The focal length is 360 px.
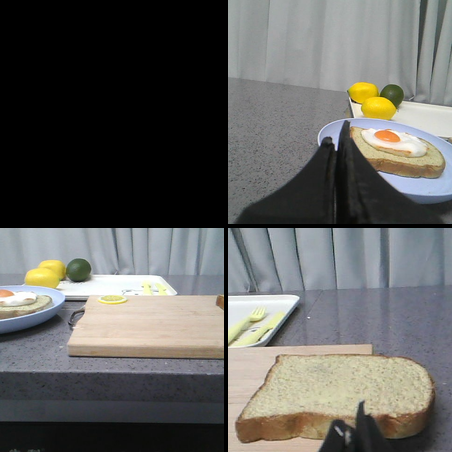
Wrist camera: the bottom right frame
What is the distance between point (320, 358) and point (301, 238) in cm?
47.3

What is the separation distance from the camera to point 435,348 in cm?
43.7

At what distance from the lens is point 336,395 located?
0.27 meters

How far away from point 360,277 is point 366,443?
0.70 meters

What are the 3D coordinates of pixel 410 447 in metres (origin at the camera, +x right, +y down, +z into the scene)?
(0.051, 0.079, 0.261)

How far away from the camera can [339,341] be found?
47.9 cm

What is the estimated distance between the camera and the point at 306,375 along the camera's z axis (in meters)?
0.31

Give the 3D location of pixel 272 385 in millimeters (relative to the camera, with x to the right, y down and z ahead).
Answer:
(-55, 38, 294)

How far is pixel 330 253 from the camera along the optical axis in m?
0.76

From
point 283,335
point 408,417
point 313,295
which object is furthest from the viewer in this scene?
point 313,295

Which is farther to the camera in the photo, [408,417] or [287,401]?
[287,401]

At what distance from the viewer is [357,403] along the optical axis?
10.17 inches

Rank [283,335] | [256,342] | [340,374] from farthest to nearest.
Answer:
[283,335] > [256,342] > [340,374]

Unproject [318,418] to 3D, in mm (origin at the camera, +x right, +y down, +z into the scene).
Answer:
(-15, 54, 247)

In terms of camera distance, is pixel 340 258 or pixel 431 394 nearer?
pixel 431 394

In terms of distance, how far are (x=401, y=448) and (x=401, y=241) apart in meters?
0.54

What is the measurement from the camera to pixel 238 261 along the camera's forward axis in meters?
0.77

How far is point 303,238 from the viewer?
2.451ft

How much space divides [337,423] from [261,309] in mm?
523

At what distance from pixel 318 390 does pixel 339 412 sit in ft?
0.12

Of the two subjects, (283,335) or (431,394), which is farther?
(283,335)

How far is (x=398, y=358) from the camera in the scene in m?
0.33
